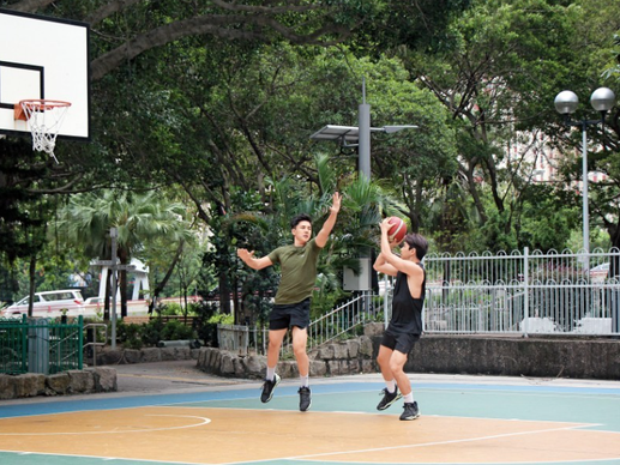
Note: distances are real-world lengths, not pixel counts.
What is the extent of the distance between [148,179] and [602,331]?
43.2 ft

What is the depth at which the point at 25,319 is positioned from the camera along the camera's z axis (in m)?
16.1

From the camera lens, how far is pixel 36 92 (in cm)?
1246

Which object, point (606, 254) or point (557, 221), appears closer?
point (606, 254)

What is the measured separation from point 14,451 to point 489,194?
1672 inches

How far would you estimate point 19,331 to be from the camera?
15085 millimetres

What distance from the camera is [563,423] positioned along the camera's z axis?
1043 cm

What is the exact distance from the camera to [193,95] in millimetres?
25771

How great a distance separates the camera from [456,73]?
112 ft

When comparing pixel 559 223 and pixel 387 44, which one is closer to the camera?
pixel 387 44

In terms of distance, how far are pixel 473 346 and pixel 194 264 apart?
5611 centimetres

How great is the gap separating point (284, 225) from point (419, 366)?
373 centimetres

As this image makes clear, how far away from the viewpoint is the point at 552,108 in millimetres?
33436

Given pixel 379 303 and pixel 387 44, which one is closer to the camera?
pixel 387 44

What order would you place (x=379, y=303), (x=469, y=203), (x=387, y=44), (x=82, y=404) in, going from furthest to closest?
1. (x=469, y=203)
2. (x=379, y=303)
3. (x=387, y=44)
4. (x=82, y=404)

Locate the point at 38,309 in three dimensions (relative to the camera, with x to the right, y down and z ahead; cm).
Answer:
(-1767, 504, 6531)

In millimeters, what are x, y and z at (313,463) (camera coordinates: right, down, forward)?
(27, 1758, 7658)

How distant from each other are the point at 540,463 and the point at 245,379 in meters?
11.0

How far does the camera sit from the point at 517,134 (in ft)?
135

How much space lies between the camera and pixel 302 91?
29.8 metres

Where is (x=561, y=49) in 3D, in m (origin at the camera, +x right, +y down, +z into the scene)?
(8.23, -5.98, 33.00)

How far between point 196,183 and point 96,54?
14132 millimetres

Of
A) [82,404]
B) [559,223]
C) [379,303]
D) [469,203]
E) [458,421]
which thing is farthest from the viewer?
[469,203]
